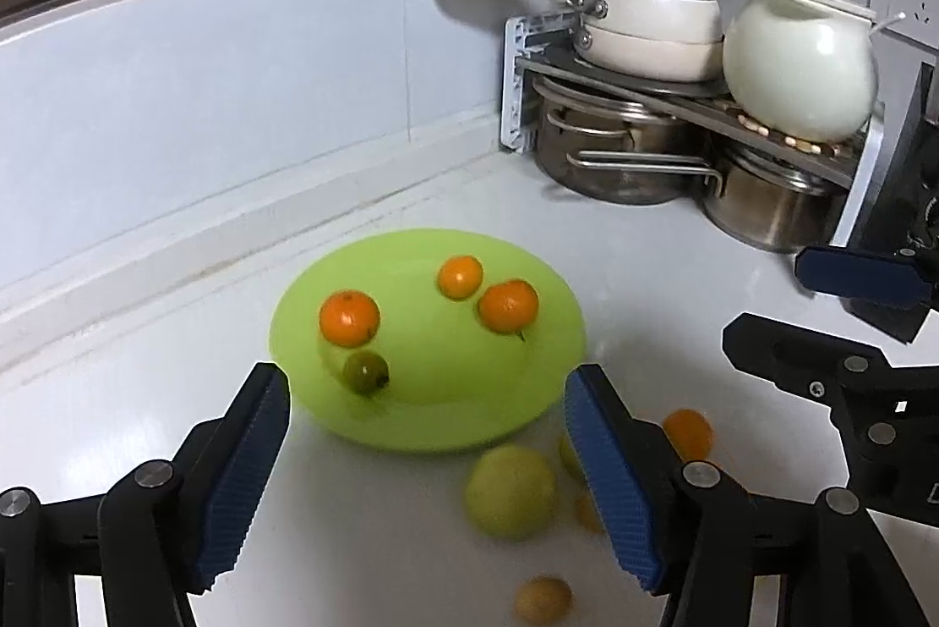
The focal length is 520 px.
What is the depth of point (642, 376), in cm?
33.3
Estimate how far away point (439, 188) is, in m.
0.56
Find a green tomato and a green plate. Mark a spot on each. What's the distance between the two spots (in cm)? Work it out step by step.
Green tomato: at (510, 491), depth ~ 22.9 cm
Green plate: at (463, 387), depth ~ 32.7 cm
Offset across the image ~ 3.0 cm
Depth offset = 32.7 - 22.9 = 9.8 cm
Straight-line distance = sqrt(offset across the image**2 + depth offset**2) = sqrt(3.0**2 + 9.8**2) = 10.2 cm
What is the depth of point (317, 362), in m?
0.34
